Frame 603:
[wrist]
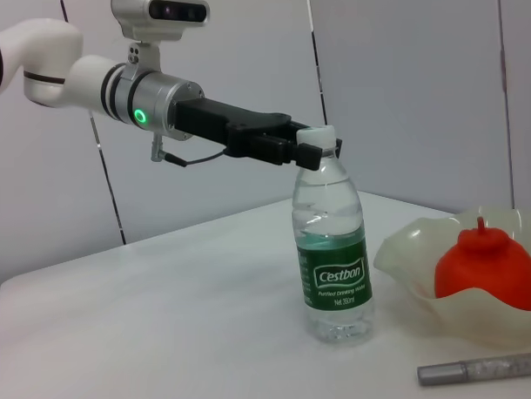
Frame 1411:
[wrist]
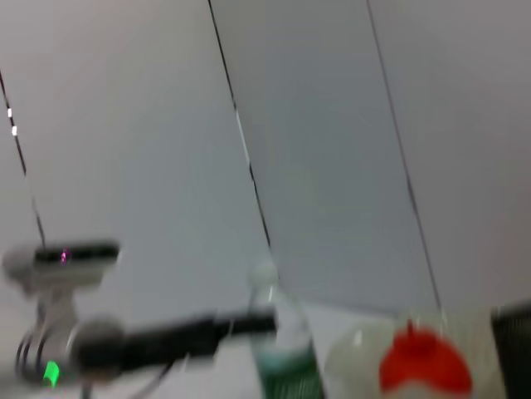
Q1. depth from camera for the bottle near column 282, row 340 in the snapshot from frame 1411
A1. Around 44.9 cm.

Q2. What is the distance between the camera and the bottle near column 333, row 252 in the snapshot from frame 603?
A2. It's roughly 42.5 cm from the lens.

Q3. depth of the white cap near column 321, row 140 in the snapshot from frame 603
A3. Somewhere near 41.4 cm.

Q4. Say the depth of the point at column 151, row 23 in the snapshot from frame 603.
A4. 45.9 cm or so.

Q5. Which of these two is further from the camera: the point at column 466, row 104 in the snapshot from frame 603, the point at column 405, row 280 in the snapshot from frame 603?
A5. Probably the point at column 466, row 104 in the snapshot from frame 603.

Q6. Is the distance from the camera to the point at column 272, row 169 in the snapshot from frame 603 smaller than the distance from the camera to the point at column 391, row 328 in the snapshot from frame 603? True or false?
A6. False

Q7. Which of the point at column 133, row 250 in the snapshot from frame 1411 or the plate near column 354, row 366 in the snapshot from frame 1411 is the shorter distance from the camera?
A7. The plate near column 354, row 366 in the snapshot from frame 1411 is nearer.

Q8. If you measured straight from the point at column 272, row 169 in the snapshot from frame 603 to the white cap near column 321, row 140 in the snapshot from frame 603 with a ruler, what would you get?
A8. approx 55.4 cm

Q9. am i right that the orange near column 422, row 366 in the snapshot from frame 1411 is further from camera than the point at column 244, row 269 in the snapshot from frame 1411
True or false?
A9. False

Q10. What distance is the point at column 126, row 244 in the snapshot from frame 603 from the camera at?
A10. The point at column 126, row 244 in the snapshot from frame 603 sits about 88.8 cm away.

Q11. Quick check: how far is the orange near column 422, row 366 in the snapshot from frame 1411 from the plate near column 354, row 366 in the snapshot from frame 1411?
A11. ~8.9 cm

